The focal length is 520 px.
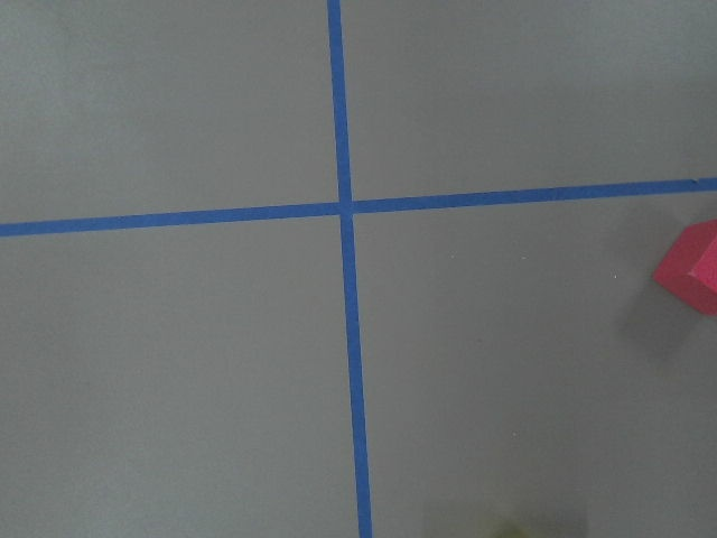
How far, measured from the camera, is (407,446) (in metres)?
0.397

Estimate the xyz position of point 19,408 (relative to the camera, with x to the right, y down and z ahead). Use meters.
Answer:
(-0.265, 0.107, 0.404)

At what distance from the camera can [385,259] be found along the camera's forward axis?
40.1 centimetres

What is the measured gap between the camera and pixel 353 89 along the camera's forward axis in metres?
0.404

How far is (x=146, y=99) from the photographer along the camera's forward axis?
40.8 centimetres

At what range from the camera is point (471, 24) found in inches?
15.88

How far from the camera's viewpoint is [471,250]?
39.9 cm

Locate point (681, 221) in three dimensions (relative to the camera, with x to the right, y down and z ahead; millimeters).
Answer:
(247, -38, 396)

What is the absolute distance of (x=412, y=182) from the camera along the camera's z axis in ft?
1.317

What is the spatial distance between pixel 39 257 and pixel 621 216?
0.452 m

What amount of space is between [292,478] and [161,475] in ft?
0.332

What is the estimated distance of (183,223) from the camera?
0.405 metres

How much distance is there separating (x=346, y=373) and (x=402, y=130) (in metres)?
0.193

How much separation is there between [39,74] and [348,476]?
0.398 metres

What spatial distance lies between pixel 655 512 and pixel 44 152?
54.7 centimetres

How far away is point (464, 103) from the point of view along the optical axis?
1.319 ft

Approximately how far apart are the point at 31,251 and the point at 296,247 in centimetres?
20.8

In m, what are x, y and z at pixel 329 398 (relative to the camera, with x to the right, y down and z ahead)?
(-0.022, 0.097, 0.399)
